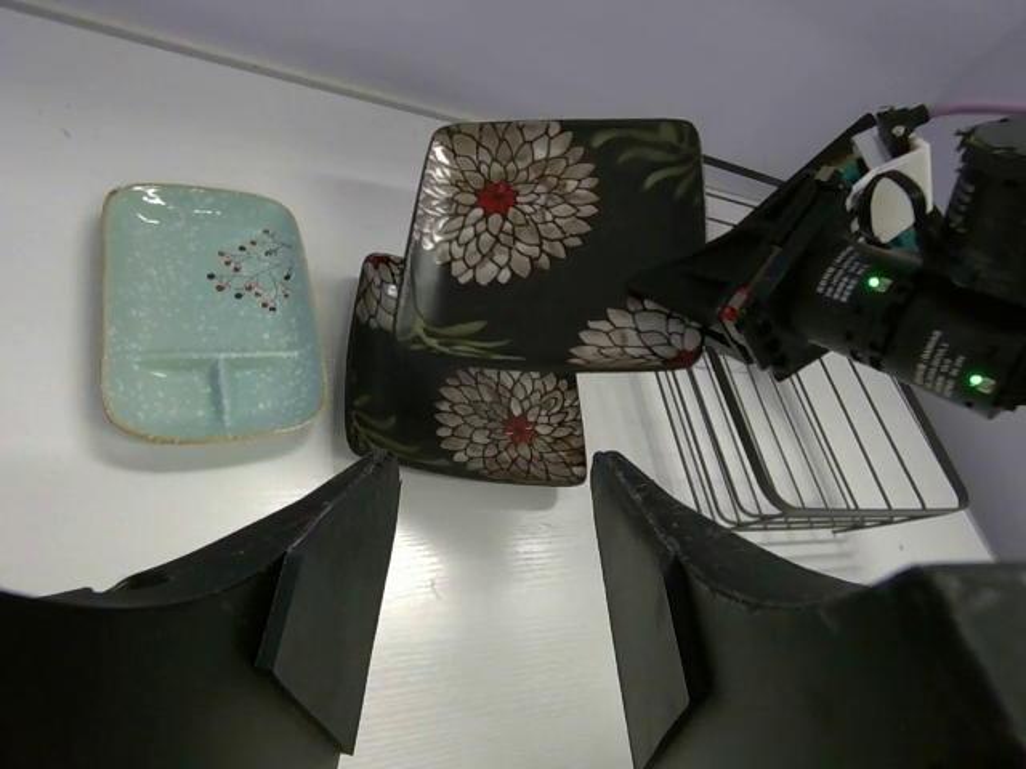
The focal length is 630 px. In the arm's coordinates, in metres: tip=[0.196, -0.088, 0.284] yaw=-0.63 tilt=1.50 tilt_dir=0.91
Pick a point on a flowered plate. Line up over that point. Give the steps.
Flowered plate: pixel (454, 417)
Where the gripper would land: (315, 675)
Offset right in the image ≈ 0.071 m
Offset up in the image ≈ 0.188 m
Image right, in the arm's axes = (cos(yaw), sin(yaw)) = (cos(-0.63), sin(-0.63)) = (0.808, -0.589)
Image up, in the arm's axes = (-sin(yaw), cos(yaw)) = (0.589, 0.808)
Move = offset right · image right + offset up · image up = 0.071 · (0.808, -0.589) + 0.188 · (0.589, 0.808) = (0.168, 0.110) m
Goal = tip + move = (0.196, -0.088) + (0.168, 0.110) = (0.364, 0.022) m
Distance to move = √(0.168² + 0.110²) = 0.201 m
Lined up before the move (within 0.02 m)? 0.201 ≥ 0.02, so no
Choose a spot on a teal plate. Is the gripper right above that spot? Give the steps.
Teal plate: pixel (212, 345)
Where the gripper would land: (315, 675)
Offset right in the image ≈ -0.104 m
Offset up in the image ≈ 0.199 m
Image right, in the arm's axes = (cos(yaw), sin(yaw)) = (cos(-0.63), sin(-0.63)) = (0.808, -0.589)
Image up, in the arm's axes = (-sin(yaw), cos(yaw)) = (0.589, 0.808)
Move = offset right · image right + offset up · image up = -0.104 · (0.808, -0.589) + 0.199 · (0.589, 0.808) = (0.033, 0.222) m
Goal = tip + move = (0.196, -0.088) + (0.033, 0.222) = (0.229, 0.134) m
Distance to move = √(0.033² + 0.222²) = 0.224 m
Lined up (within 0.02 m)? 0.224 ≥ 0.02, so no
